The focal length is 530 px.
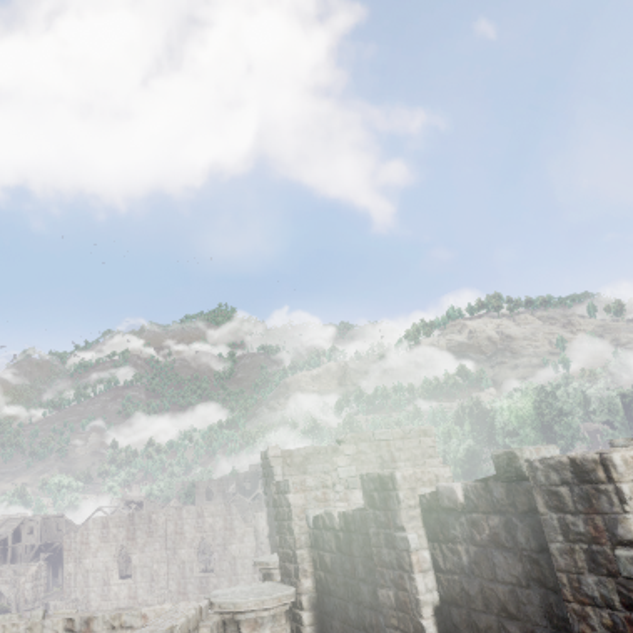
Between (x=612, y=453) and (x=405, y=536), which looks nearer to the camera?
(x=612, y=453)

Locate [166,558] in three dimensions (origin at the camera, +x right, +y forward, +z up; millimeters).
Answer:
(-14272, 50059, -22651)

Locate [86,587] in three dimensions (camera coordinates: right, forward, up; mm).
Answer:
(-22331, 50951, -26025)

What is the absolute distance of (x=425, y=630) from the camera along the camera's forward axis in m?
9.34

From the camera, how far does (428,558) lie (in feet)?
32.1

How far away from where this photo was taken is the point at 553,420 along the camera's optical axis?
5785cm

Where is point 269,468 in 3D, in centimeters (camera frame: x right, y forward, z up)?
(-227, 2465, -696)

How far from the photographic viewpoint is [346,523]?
12.4 metres

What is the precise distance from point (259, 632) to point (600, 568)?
29.7 ft

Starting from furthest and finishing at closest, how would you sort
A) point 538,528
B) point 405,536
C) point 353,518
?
point 353,518 > point 405,536 > point 538,528

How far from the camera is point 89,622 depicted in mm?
12721

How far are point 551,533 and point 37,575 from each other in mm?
59338

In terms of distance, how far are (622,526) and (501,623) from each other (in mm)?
3052

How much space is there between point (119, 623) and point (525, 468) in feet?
33.7

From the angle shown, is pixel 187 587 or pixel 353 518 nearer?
pixel 353 518

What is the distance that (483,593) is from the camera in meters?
8.76

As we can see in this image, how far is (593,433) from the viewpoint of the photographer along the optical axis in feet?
278

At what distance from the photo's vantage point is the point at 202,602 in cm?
1293

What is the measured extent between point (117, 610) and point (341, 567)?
222 inches

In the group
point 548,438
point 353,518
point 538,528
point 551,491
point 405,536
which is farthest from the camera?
point 548,438

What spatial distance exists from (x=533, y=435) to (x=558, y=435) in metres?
2.37

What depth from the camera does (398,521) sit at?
10001 millimetres

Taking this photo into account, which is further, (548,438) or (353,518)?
(548,438)
